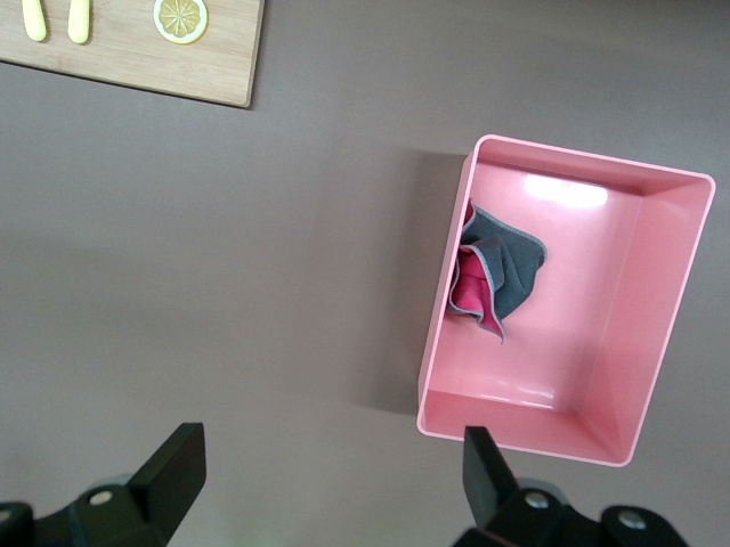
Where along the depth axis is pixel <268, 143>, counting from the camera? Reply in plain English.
The depth at pixel <268, 143> is 0.526 metres.
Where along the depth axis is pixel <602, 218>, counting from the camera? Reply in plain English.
The depth at pixel <602, 218> is 0.533 metres.
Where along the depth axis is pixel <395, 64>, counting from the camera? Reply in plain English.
The depth at pixel <395, 64> is 0.508 metres.
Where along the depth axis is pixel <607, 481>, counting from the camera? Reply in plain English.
The depth at pixel <607, 481> is 0.594 metres.
